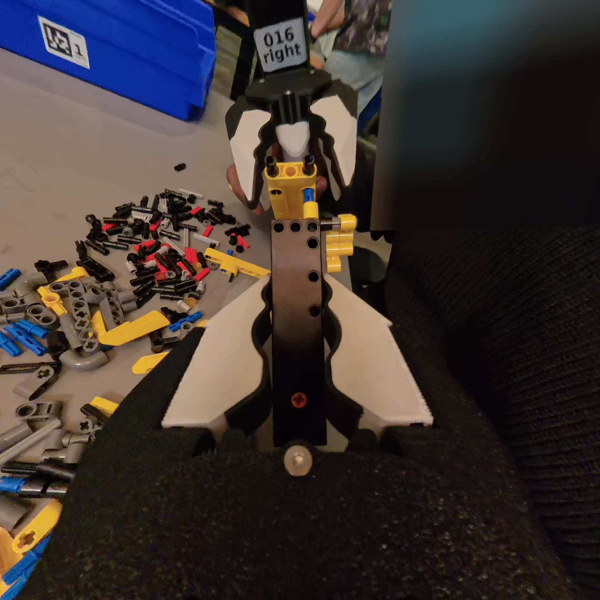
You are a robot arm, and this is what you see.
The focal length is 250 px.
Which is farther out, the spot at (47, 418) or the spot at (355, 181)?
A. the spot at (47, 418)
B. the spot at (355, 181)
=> B. the spot at (355, 181)
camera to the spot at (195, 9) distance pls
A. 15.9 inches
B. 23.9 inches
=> A. 15.9 inches
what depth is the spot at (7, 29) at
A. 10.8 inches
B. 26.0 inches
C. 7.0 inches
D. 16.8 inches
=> A. 10.8 inches
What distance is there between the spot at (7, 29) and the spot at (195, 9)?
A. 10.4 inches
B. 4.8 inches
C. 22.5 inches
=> A. 10.4 inches
